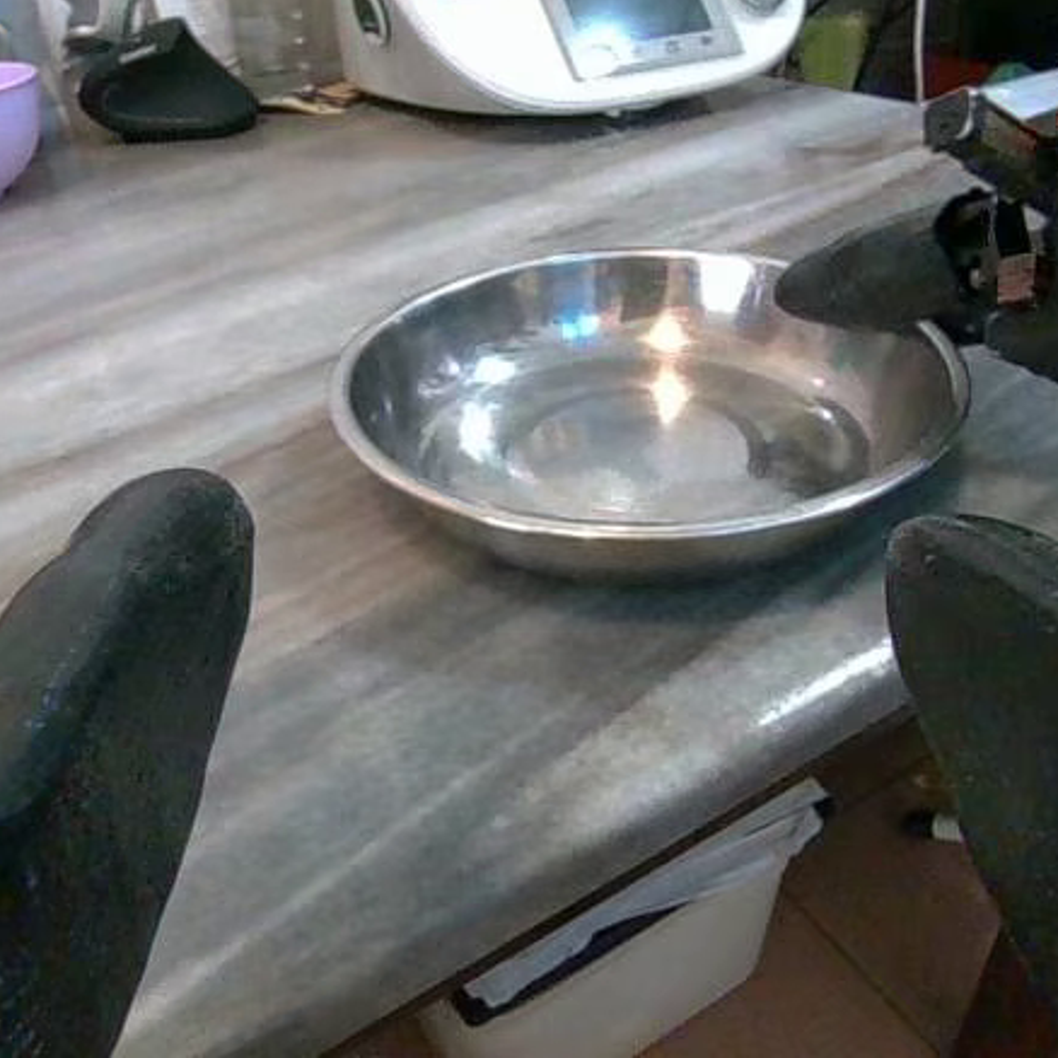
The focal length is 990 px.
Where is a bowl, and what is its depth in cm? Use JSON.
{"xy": [653, 407], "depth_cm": 27.7}
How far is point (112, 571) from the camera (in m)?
0.074
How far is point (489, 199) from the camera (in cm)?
46.2
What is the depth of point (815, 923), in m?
0.875
